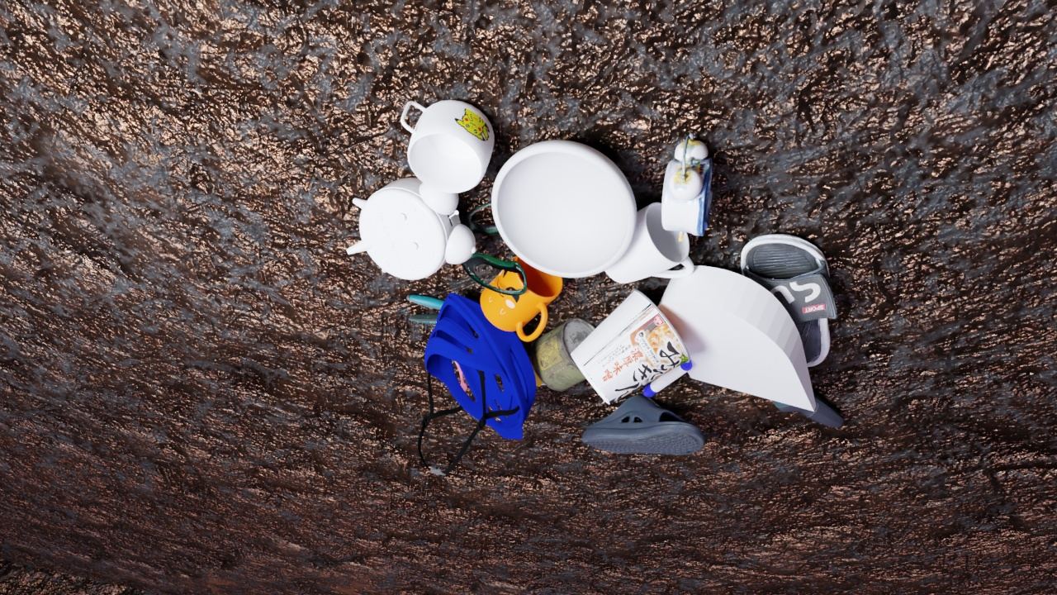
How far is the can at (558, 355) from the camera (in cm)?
113.4
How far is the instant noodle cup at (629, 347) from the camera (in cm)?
102.5
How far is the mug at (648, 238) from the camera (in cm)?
95.6
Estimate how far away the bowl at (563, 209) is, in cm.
91.3
